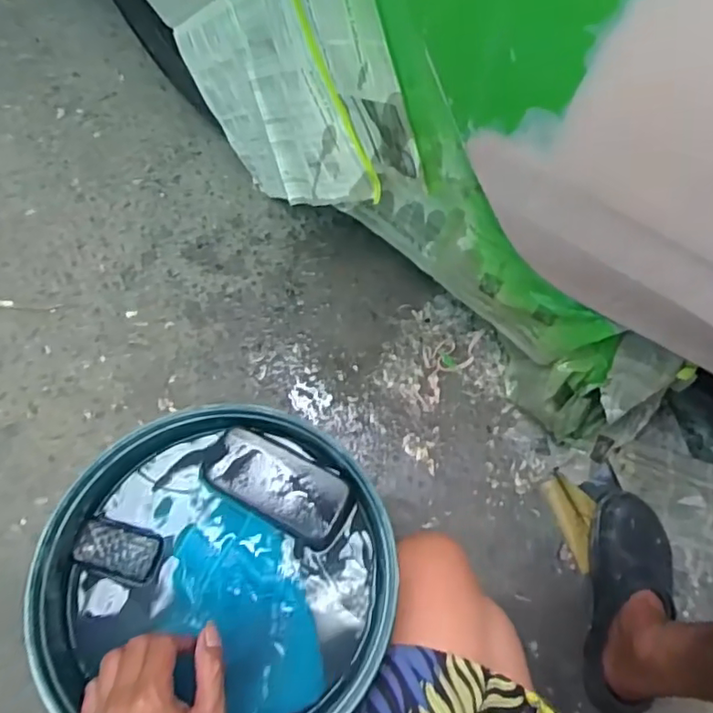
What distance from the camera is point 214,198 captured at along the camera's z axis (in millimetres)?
1024

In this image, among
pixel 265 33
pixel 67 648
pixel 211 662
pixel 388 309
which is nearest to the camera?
pixel 211 662

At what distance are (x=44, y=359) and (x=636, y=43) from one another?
0.85m

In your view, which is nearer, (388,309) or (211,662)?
(211,662)

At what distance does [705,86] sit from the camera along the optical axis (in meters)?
0.38

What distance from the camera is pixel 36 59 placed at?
110.3 cm

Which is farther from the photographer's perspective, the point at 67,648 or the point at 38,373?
the point at 38,373

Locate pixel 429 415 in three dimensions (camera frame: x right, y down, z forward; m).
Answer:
(0.111, 0.090, 0.905)

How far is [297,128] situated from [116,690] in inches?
25.69

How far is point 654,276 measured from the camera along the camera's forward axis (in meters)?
0.53

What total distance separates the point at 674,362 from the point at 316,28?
56.4cm

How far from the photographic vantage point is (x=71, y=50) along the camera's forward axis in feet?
3.70

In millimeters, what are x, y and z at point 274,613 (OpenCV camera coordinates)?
(-75, 236, 544)

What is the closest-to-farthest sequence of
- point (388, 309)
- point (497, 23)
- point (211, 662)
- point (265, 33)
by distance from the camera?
point (497, 23) < point (211, 662) < point (265, 33) < point (388, 309)

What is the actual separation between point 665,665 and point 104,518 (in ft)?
2.06

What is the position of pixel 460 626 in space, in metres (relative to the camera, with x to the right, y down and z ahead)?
(0.099, 0.258, 0.567)

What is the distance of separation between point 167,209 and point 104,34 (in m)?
0.42

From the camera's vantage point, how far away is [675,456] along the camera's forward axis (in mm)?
915

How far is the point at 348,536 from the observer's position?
0.61 m

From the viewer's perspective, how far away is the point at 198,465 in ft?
1.86

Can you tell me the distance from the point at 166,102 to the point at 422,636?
3.184ft

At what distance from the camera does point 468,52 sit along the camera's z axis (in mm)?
444

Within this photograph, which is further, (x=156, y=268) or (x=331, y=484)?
(x=156, y=268)
